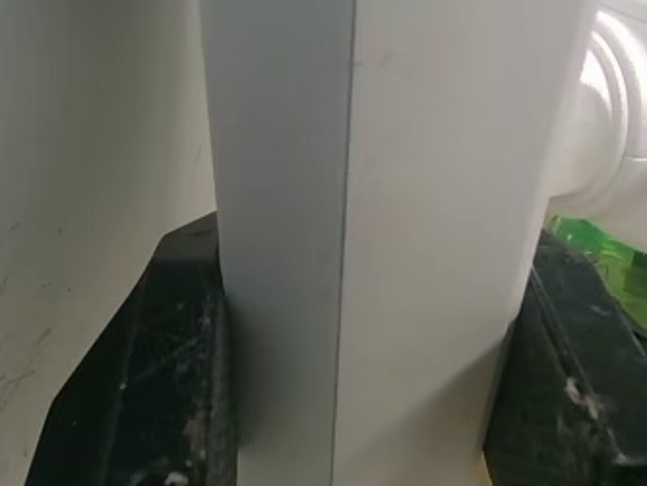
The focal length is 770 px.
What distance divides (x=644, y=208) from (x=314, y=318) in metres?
0.075

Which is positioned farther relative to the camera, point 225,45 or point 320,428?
point 320,428

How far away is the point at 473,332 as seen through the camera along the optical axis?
2.85 inches

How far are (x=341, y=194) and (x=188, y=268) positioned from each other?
0.072 feet

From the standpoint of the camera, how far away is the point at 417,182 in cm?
6.1

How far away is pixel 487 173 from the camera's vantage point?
6.2 centimetres

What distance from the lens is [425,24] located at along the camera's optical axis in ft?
0.179

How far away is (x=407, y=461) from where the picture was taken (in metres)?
0.084

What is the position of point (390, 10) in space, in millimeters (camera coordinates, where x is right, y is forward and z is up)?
(5, 54, 17)

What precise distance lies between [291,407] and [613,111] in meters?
0.068

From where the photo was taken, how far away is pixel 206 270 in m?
0.075

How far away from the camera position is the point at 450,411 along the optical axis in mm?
80

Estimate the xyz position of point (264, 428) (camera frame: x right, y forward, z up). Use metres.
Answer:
(-0.006, 0.082, -0.019)

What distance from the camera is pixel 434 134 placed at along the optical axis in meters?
0.059

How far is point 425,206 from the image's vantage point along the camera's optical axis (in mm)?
62

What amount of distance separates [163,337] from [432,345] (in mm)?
25

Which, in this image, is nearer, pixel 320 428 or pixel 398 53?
pixel 398 53

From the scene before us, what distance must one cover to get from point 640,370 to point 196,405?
0.037 meters

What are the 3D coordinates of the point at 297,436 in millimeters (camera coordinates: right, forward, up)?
(-3, 81, -20)
